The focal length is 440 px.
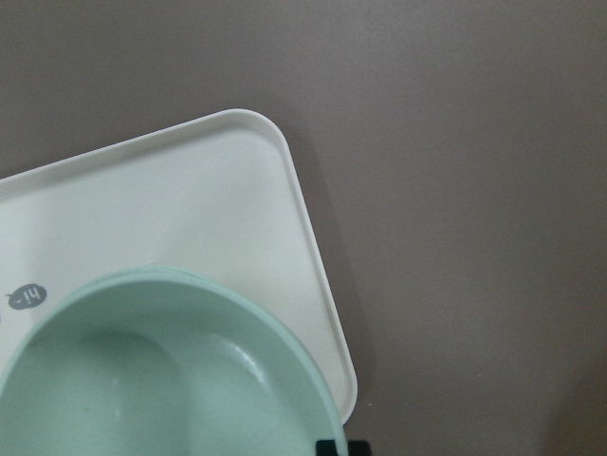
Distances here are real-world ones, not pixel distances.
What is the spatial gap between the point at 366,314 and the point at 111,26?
0.862ft

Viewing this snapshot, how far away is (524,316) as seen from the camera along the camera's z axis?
286mm

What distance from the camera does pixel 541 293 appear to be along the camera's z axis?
28.5cm

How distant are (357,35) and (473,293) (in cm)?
18.7

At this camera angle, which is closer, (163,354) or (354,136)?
(163,354)

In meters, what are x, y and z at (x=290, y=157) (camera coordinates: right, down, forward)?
(-0.009, -0.045, 0.285)

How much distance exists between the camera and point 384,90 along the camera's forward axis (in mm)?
291

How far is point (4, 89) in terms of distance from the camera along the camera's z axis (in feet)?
1.002

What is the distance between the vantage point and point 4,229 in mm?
304

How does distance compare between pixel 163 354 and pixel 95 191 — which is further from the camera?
pixel 95 191

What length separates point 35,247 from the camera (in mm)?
303

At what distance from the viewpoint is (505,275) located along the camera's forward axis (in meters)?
0.287

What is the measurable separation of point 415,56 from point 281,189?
0.410 feet

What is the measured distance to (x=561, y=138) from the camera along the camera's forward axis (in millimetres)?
285

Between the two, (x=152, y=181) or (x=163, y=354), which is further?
(x=152, y=181)

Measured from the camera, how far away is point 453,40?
289 mm

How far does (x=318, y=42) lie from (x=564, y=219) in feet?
0.654

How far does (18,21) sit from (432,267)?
13.09 inches

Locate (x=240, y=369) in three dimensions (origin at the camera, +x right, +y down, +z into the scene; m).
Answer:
(-0.031, 0.069, 0.214)

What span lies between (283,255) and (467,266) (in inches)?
4.78

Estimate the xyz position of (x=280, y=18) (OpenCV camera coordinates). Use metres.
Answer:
(-0.016, -0.140, 0.295)
